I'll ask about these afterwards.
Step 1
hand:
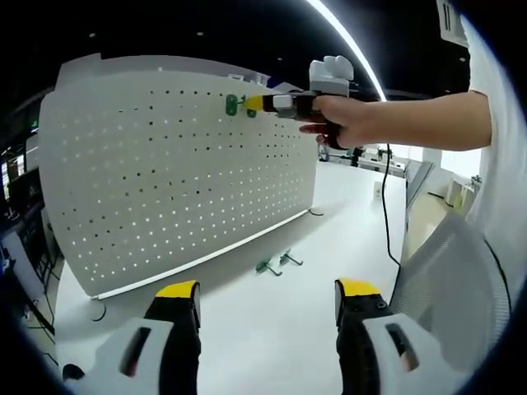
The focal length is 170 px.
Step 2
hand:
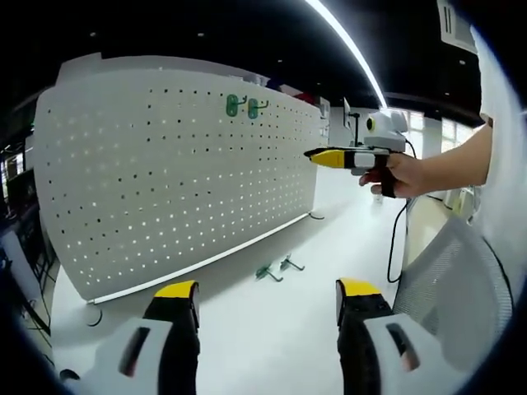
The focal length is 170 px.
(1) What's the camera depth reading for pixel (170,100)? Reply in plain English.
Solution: Pixel (170,100) sits 20.7 cm from the camera.
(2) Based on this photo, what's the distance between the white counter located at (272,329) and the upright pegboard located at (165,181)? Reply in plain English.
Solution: A string stretched from the white counter located at (272,329) to the upright pegboard located at (165,181) would measure 28.0 cm.
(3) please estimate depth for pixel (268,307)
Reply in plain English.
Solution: The z-distance from the camera to pixel (268,307) is 24.7 cm.
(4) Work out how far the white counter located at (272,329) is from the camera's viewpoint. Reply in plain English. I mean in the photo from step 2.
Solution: In camera coordinates, the white counter located at (272,329) has a depth of 20.6 cm.
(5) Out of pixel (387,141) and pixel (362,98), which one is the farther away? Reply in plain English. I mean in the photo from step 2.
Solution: From the camera's viewpoint, the farther of pixel (387,141) and pixel (362,98) is pixel (362,98).
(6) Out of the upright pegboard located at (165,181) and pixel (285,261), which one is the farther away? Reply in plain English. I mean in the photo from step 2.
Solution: Comparing the upright pegboard located at (165,181) with pixel (285,261), the object at greater depth is pixel (285,261).
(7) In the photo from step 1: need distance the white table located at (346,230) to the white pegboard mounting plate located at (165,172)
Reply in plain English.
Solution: The distance separating the white table located at (346,230) and the white pegboard mounting plate located at (165,172) is roughly 49.3 cm.
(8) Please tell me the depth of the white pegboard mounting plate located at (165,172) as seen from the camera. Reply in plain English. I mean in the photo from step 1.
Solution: The camera's distance to the white pegboard mounting plate located at (165,172) comes out to 24.7 cm.
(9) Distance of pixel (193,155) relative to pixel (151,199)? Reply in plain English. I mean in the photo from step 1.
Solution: The distance of pixel (151,199) from pixel (193,155) is about 10.4 cm.
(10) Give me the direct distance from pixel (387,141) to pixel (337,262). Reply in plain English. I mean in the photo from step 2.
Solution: A string stretched from pixel (387,141) to pixel (337,262) would measure 27.5 cm.
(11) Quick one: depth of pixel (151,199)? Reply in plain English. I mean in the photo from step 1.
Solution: From the lens, pixel (151,199) is about 24.0 cm away.
